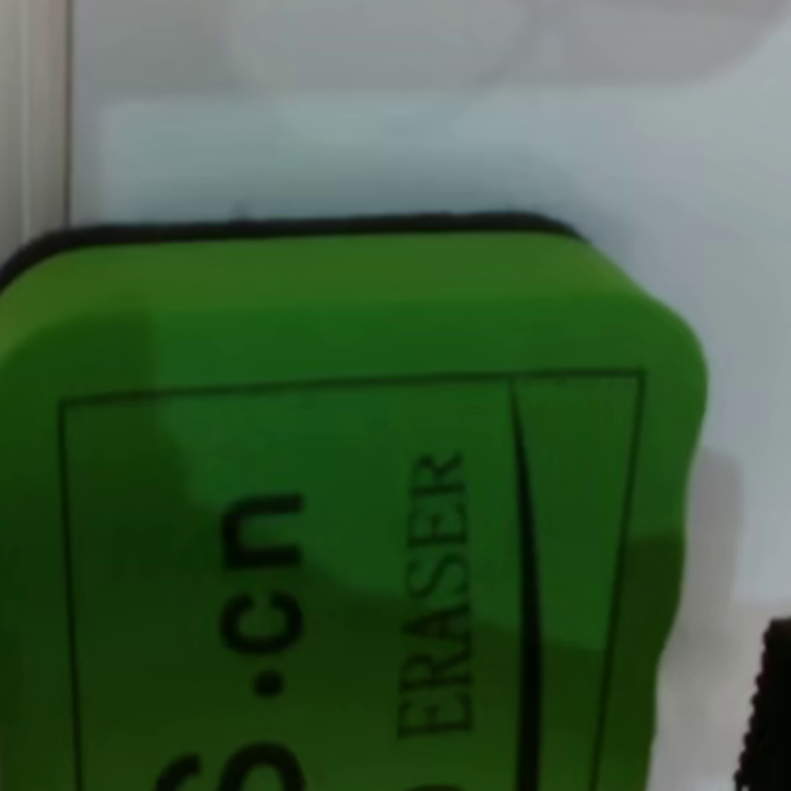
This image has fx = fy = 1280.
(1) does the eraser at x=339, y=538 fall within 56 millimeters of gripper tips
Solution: yep
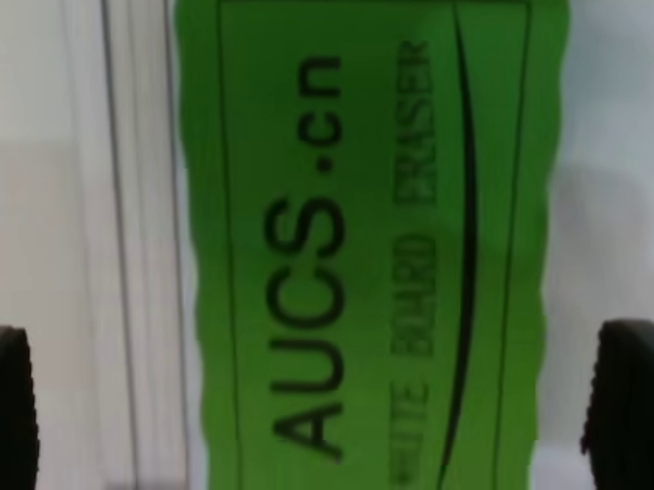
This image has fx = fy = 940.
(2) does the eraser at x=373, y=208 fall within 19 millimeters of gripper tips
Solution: nope
